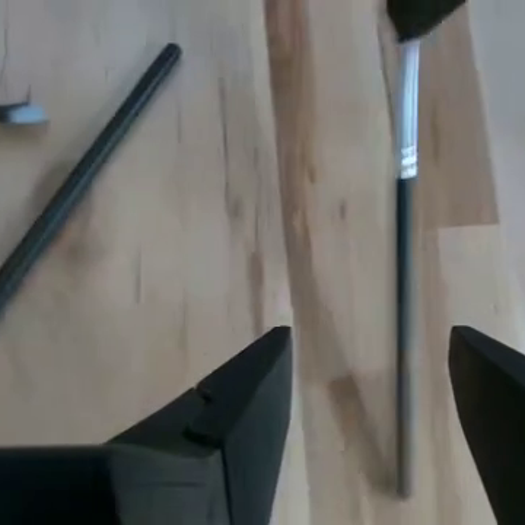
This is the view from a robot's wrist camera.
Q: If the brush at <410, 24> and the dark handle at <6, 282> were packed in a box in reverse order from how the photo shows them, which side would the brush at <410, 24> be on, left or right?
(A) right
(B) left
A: B
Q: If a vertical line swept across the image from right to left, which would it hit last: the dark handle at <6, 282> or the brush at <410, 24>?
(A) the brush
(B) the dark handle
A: B
